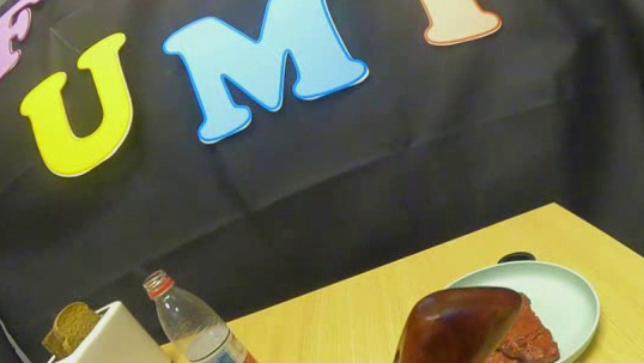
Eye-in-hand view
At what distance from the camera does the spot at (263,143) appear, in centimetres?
76.8

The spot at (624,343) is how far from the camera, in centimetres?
24.2

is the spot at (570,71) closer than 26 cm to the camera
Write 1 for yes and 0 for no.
0

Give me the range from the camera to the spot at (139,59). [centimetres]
76.6

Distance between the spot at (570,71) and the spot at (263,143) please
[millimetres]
642

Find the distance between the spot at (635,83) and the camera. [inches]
22.6

